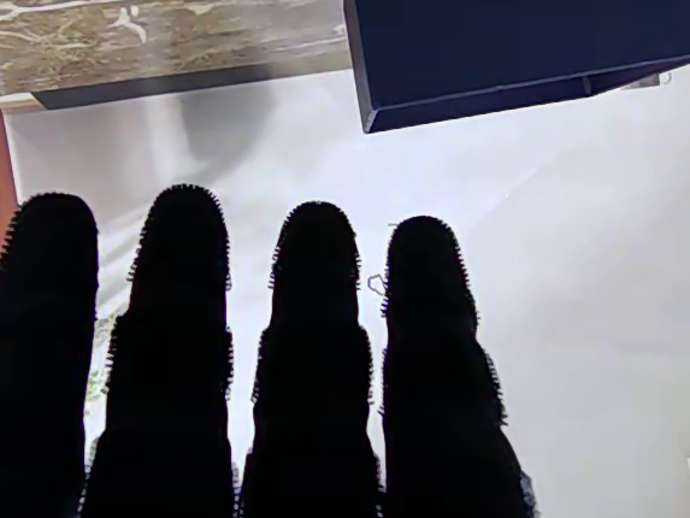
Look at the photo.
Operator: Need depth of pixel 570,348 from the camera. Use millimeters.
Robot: Around 659 millimeters.
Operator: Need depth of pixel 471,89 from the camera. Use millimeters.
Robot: Around 237 millimeters.
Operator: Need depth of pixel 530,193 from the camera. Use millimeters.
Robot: Around 647 millimeters.
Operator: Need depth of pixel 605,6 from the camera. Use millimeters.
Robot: Around 233 millimeters.
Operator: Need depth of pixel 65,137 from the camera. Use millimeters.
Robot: Around 527 millimeters.
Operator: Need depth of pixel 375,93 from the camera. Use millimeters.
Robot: Around 238 millimeters.
